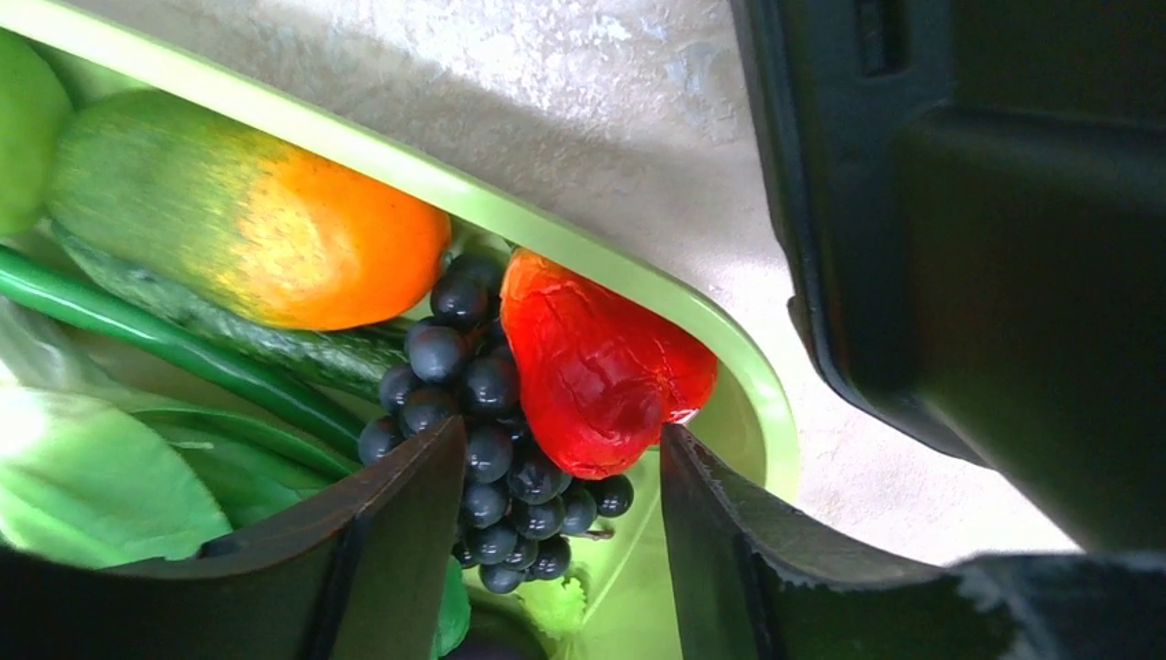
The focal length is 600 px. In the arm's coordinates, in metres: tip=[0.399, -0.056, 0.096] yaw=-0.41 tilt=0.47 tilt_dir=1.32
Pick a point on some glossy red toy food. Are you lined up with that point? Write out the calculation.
Glossy red toy food: pixel (618, 371)
Going straight down, the gripper lands at: (567, 404)
Error right in the image ≈ 0.013 m
Error up in the image ≈ 0.009 m
Image right, in the arm's axes = (cos(yaw), sin(yaw)) = (cos(-0.41), sin(-0.41)) = (0.917, -0.399)
Image up, in the arm's axes = (-sin(yaw), cos(yaw)) = (0.399, 0.917)
Move = error right × image right + error up × image up = 0.013 × (0.917, -0.399) + 0.009 × (0.399, 0.917) = (0.016, 0.003) m
Goal = tip + move = (0.399, -0.056) + (0.016, 0.003) = (0.415, -0.053) m
Distance to move = √(0.016² + 0.003²) = 0.016 m
Lined up (within 0.02 m)? 0.016 < 0.02, so yes
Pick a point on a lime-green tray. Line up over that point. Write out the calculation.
Lime-green tray: pixel (624, 622)
Going straight down, the gripper lands at: (567, 404)
Error right in the image ≈ 0.019 m
Error up in the image ≈ -0.149 m
Image right, in the arm's axes = (cos(yaw), sin(yaw)) = (cos(-0.41), sin(-0.41)) = (0.917, -0.399)
Image up, in the arm's axes = (-sin(yaw), cos(yaw)) = (0.399, 0.917)
Move = error right × image right + error up × image up = 0.019 × (0.917, -0.399) + (-0.149) × (0.399, 0.917) = (-0.042, -0.144) m
Goal = tip + move = (0.399, -0.056) + (-0.042, -0.144) = (0.357, -0.200) m
Distance to move = √((-0.042)² + (-0.144)²) = 0.150 m
Lined up already (within 0.02 m)? 0.150 ≥ 0.02, so no
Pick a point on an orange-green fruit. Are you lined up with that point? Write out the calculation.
Orange-green fruit: pixel (187, 193)
Going straight down, the gripper lands at: (567, 404)
Error right in the image ≈ -0.106 m
Error up in the image ≈ 0.052 m
Image right, in the arm's axes = (cos(yaw), sin(yaw)) = (cos(-0.41), sin(-0.41)) = (0.917, -0.399)
Image up, in the arm's axes = (-sin(yaw), cos(yaw)) = (0.399, 0.917)
Move = error right × image right + error up × image up = -0.106 × (0.917, -0.399) + 0.052 × (0.399, 0.917) = (-0.076, 0.090) m
Goal = tip + move = (0.399, -0.056) + (-0.076, 0.090) = (0.323, 0.034) m
Distance to move = √((-0.076)² + 0.090²) = 0.118 m
Lined up (within 0.02 m)? 0.118 ≥ 0.02, so no
